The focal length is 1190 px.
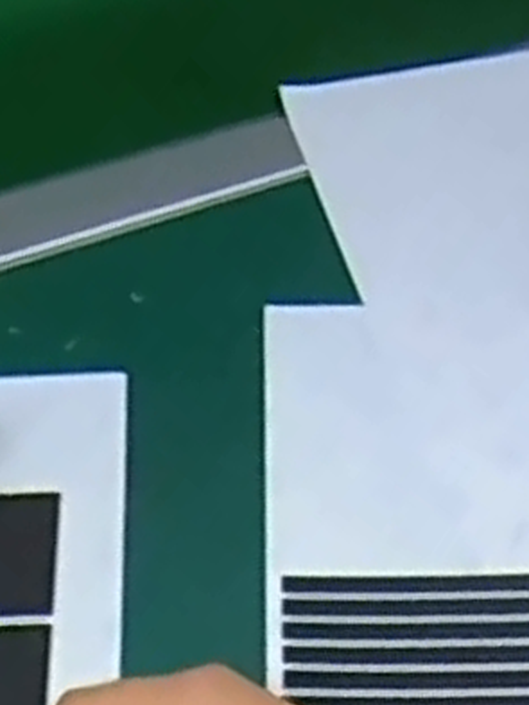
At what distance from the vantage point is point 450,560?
1.477ft

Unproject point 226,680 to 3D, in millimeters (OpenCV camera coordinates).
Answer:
(-11, 99, 372)

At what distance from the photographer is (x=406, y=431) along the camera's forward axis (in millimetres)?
477

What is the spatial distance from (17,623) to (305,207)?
0.775ft

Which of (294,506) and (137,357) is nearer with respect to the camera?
(294,506)

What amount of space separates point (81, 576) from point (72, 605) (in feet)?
0.039

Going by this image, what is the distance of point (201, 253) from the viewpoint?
0.539 meters

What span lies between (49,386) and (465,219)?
204 mm

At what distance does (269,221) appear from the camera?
1.823 feet

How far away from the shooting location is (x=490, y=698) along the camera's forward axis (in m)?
0.424

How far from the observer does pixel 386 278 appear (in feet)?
1.745

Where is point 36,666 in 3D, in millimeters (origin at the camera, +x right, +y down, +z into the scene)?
(-80, 109, 430)

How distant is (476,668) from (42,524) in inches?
6.67

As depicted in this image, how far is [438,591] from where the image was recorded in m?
0.445

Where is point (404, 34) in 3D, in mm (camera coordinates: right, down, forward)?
(156, -354, 1296)

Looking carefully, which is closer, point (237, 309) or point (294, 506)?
point (294, 506)

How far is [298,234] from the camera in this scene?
1.820ft

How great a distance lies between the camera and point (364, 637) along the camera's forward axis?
438mm

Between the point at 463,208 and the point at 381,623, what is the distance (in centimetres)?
20.3

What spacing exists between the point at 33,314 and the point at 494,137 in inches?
9.14

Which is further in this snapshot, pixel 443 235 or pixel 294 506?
pixel 443 235
